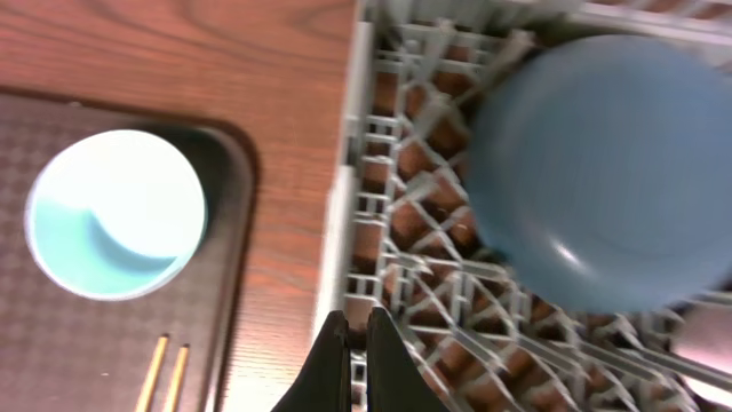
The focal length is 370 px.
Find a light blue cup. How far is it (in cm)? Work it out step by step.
Position in the image: (116, 210)
Opposite edges: (78, 142), (152, 289)
Size in the image = √((152 - 78)² + (289 - 142)²) = 165 px
Actual size ≈ 12.2 cm
Distance = focal length · actual size / size in the image = 370 · 12.2 / 165 = 27.4 cm
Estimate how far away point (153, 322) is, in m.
0.302
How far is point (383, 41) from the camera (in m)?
0.328
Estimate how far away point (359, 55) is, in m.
0.239
